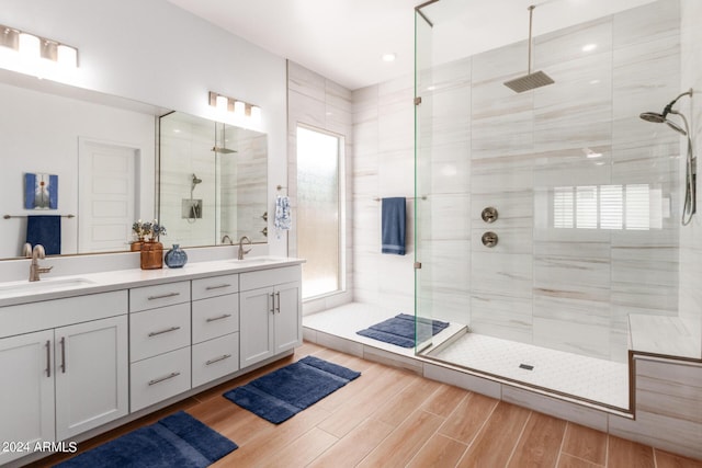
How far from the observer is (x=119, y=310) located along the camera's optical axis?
1.83 metres

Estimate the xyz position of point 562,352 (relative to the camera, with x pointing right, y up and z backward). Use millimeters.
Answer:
(1638, -919, -2785)

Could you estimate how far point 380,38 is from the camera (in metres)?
3.06

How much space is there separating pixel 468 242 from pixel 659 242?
1293 mm

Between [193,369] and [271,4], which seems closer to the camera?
[193,369]

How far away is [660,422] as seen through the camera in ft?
5.80

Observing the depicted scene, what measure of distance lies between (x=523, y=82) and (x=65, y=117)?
10.4 feet

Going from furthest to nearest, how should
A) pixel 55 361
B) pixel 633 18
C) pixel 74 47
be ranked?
pixel 633 18 → pixel 74 47 → pixel 55 361

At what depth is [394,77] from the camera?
12.7 feet

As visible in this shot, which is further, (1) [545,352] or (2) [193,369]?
(1) [545,352]

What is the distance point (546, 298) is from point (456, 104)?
71.3 inches

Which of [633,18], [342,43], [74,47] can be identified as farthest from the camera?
[342,43]

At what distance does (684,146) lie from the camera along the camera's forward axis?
2.22 metres

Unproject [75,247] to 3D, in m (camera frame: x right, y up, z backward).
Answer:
(-1.62, -0.08, -2.11)

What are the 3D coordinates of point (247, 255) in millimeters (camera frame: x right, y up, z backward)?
(-891, -189, -3086)

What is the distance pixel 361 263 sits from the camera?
13.9ft

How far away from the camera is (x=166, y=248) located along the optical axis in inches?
99.3

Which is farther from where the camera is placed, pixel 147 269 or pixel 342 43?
pixel 342 43

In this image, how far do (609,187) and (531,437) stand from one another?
182cm

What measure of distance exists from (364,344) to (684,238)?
226cm

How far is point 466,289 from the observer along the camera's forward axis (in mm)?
3227

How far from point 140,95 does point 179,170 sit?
53 cm

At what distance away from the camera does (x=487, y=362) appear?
2.56 metres
